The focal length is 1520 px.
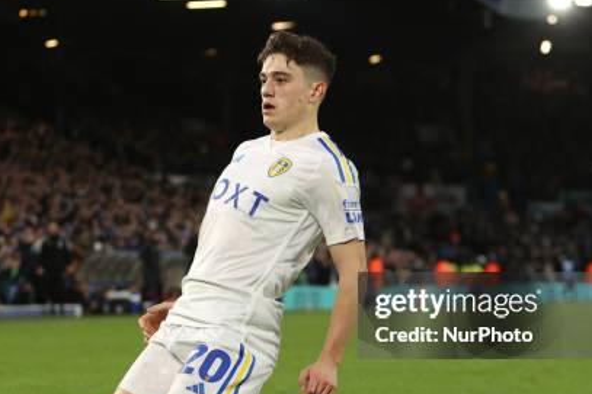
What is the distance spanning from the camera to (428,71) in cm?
5901

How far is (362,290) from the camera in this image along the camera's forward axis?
282 inches

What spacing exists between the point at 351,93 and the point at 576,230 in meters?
10.3

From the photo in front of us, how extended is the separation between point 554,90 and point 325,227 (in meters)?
54.6

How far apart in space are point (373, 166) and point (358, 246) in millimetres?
48279

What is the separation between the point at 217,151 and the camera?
164ft

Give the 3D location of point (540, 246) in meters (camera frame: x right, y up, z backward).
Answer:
(8.32, -1.69, -51.74)

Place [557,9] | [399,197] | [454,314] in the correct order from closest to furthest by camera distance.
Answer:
[454,314]
[557,9]
[399,197]

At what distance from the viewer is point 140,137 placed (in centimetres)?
4757

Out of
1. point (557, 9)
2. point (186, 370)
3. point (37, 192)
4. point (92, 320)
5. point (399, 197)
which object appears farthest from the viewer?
point (399, 197)

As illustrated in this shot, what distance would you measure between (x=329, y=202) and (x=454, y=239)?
139 feet

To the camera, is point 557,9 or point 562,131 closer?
point 557,9

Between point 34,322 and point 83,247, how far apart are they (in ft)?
19.0

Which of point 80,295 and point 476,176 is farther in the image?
point 476,176

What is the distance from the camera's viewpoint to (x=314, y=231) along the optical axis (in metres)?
7.20

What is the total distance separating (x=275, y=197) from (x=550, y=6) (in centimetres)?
3663

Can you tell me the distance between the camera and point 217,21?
46392 mm

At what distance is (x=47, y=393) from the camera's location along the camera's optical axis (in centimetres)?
1219

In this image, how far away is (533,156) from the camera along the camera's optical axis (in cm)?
5779

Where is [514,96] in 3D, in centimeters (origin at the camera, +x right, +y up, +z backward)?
(868, 399, -6048)

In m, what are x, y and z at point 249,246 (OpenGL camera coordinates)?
(-0.22, -0.23, -7.10)

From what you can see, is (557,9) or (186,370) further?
(557,9)

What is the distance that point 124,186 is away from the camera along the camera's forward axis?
40767 mm
